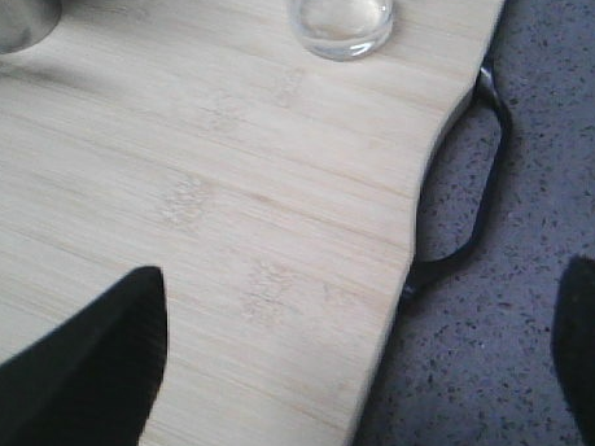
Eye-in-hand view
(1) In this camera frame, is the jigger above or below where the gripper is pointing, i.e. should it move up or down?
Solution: up
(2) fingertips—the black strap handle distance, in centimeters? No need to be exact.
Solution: 11
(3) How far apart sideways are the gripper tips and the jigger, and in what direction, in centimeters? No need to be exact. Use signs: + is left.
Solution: +14
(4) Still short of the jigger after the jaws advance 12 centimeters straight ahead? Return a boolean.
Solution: True
